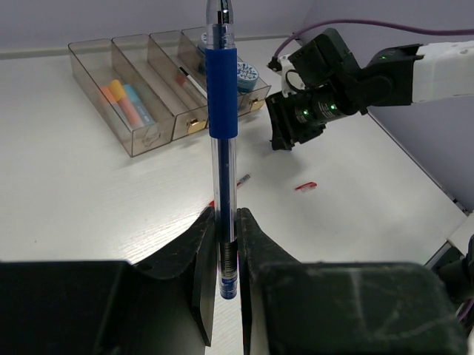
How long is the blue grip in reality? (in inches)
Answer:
about 1.1 inches
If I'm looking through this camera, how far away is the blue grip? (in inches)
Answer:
about 3.4 inches
